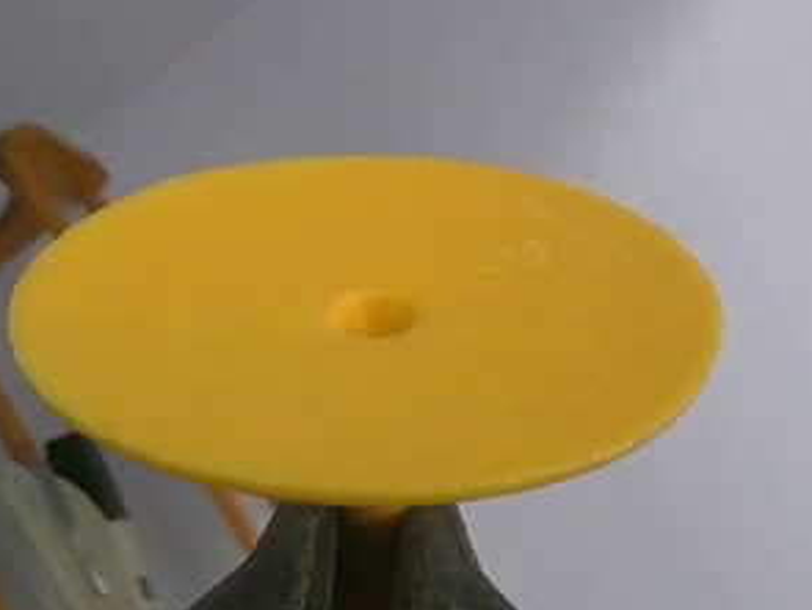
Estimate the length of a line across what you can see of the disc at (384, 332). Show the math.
True size ≈ 6.9 cm
Endpoints: (12, 332), (719, 332)
Apparent size = 719 - 12 = 707 px
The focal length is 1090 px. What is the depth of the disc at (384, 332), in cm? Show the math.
Depth = focal length * true size / apparent size = 1090 * 6.9 / 707 = 10.6 cm
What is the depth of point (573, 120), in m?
0.80
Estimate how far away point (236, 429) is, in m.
0.09
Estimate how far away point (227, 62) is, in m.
0.84
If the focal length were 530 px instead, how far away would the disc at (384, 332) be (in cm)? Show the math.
Depth = focal length * true size / apparent size = 530 * 6.9 / 707 = 5.2 cm
